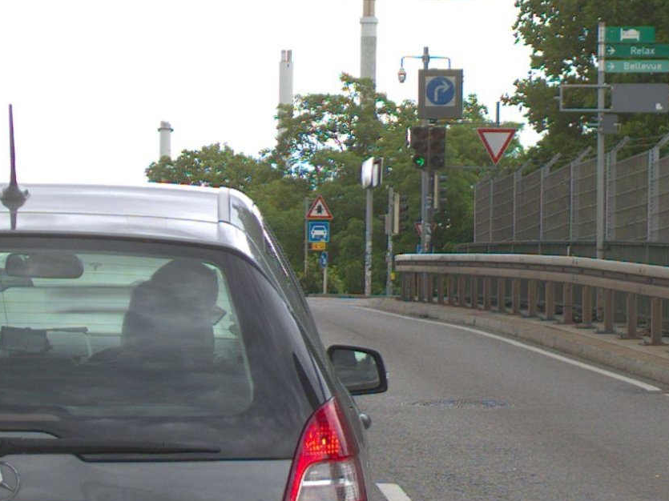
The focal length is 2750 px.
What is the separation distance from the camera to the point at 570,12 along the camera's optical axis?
42564 mm

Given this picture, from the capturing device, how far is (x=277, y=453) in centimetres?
573

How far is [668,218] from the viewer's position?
32.9 metres

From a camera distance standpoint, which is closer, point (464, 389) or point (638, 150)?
point (464, 389)

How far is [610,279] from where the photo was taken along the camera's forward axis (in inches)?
1219

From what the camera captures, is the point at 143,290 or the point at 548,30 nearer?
the point at 143,290

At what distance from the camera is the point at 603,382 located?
79.5 ft

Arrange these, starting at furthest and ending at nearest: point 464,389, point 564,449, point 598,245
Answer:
1. point 598,245
2. point 464,389
3. point 564,449

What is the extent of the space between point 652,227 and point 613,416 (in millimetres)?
14073

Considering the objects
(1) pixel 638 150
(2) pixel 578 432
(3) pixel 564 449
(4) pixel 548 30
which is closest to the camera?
(3) pixel 564 449

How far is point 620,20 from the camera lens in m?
40.8

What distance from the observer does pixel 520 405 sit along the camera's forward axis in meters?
21.0

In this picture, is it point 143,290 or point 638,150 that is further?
point 638,150

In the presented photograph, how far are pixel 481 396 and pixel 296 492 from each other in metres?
16.1

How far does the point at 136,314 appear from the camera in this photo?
5861 millimetres

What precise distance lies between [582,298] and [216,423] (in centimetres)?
3151

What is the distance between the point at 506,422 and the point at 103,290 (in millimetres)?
13596

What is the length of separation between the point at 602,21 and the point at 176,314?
3615 cm

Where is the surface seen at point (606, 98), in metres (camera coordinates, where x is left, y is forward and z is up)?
(-4.07, 41.38, 2.26)

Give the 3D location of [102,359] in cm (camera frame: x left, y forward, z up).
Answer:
(49, 582, -23)

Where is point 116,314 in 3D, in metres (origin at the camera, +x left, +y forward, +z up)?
(0.46, 5.85, -0.14)

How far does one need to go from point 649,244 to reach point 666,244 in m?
1.04

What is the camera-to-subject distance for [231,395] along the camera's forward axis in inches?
240
